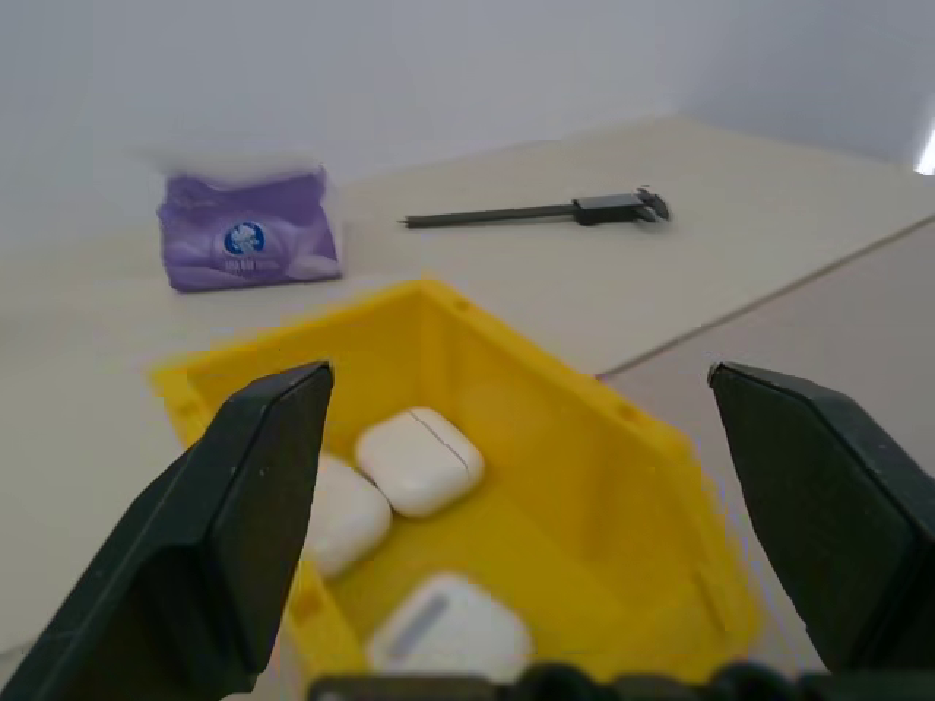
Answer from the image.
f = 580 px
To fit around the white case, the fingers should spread 4.1 cm.
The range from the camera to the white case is 23.2 cm.
